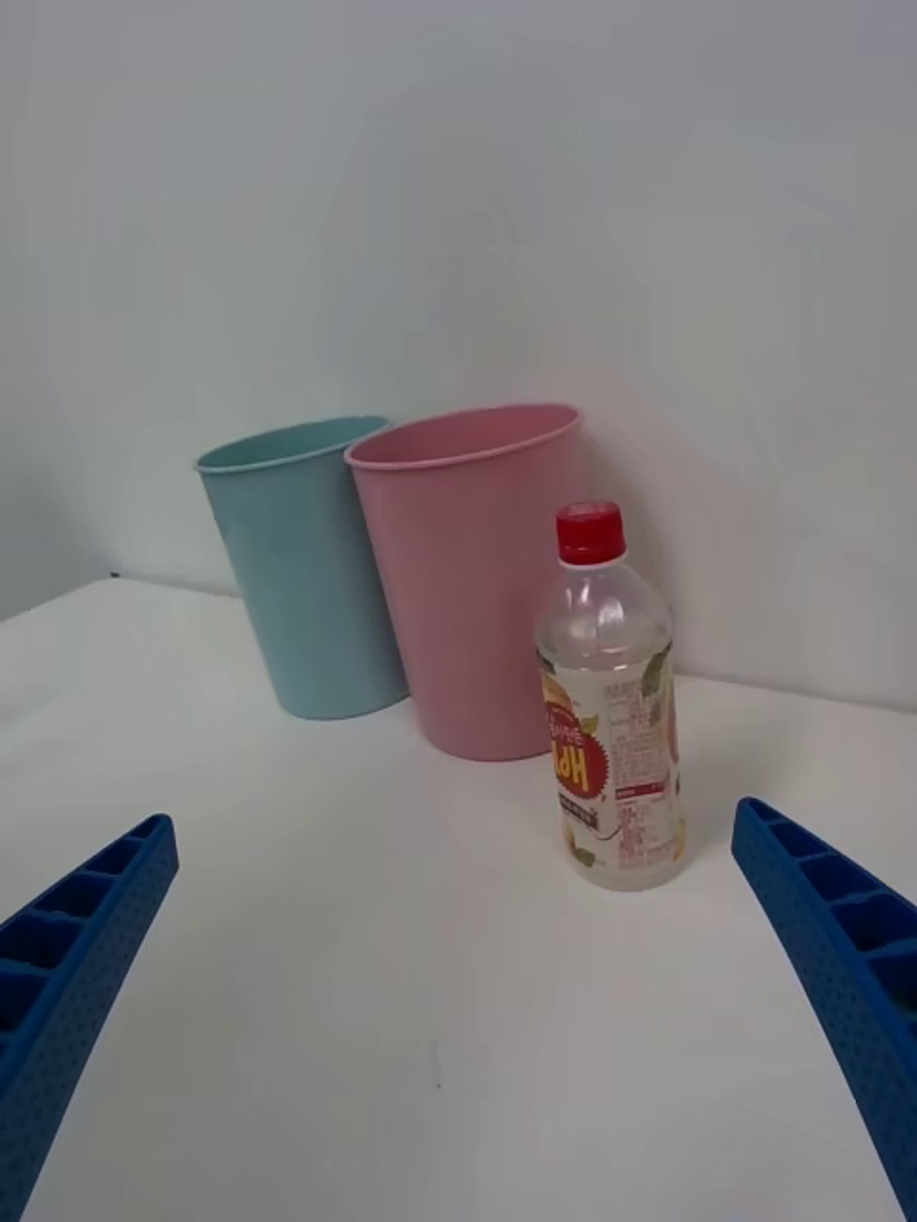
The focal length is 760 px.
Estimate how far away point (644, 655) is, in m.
0.351
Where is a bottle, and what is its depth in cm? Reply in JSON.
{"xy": [612, 716], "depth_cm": 36.0}
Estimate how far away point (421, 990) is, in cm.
37.4
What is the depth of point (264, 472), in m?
0.535
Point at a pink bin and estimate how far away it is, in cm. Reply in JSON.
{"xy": [469, 575], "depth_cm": 47.4}
